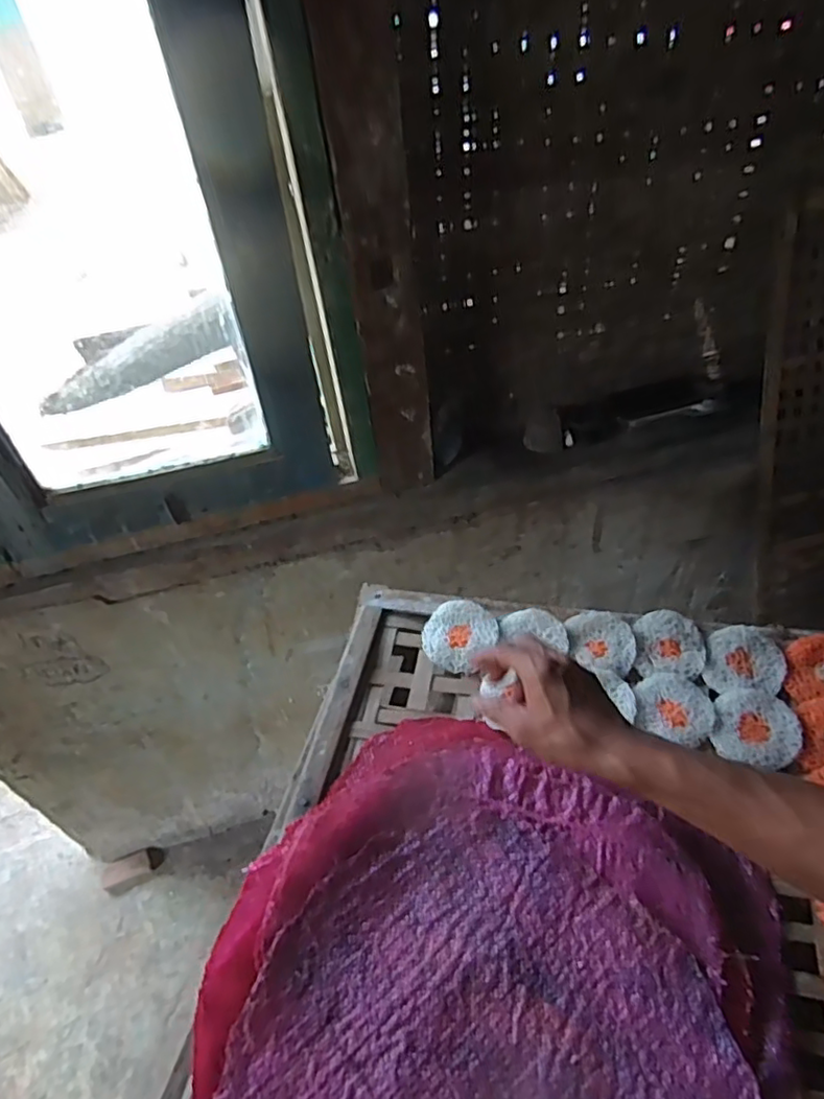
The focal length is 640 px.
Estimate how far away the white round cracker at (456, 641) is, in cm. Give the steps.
Opposite edges: (486, 608), (432, 663)
Physical span ≈ 8.1 cm
Span in the image = √((486 − 432)² + (663 − 608)²) = 77 px
Depth = focal length × physical span / span in the image = 640 × 8.1 / 77 = 67.3 cm
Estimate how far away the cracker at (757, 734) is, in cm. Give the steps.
Opposite edges: (711, 737), (803, 737)
Physical span ≈ 8.6 cm
Span in the image = 803 − 711 = 92 px
Depth = focal length × physical span / span in the image = 640 × 8.6 / 92 = 59.8 cm
